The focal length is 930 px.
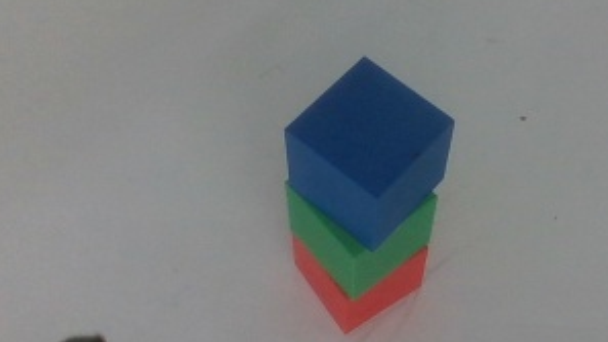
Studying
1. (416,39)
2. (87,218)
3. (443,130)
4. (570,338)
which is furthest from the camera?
(416,39)

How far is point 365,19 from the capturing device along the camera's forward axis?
0.622 metres

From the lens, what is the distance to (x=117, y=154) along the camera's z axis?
57.1 centimetres

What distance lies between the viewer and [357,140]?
0.373 meters

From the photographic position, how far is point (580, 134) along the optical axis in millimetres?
552

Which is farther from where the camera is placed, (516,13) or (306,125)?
(516,13)

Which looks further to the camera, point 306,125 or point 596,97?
point 596,97

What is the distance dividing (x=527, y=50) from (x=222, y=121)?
0.661 feet

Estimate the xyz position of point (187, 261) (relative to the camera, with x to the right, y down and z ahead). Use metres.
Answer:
(-0.065, 0.051, 0.528)

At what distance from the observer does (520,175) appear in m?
0.541

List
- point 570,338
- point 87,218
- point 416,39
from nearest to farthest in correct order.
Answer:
point 570,338 → point 87,218 → point 416,39

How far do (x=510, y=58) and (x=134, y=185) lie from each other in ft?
0.817

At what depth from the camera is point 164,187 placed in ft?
1.824

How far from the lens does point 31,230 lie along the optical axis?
21.42 inches

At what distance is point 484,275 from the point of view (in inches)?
20.02

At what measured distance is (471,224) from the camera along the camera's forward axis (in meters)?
0.527

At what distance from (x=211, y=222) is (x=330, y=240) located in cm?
14.2

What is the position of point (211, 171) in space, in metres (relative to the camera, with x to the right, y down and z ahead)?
(-0.055, 0.000, 0.561)

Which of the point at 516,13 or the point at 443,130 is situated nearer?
the point at 443,130

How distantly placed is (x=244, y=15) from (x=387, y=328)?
248 millimetres

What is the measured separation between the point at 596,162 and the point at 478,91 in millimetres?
88

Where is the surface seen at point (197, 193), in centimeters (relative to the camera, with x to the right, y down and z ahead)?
(-6.2, 1.3, 55.2)

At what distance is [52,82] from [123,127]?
0.061m
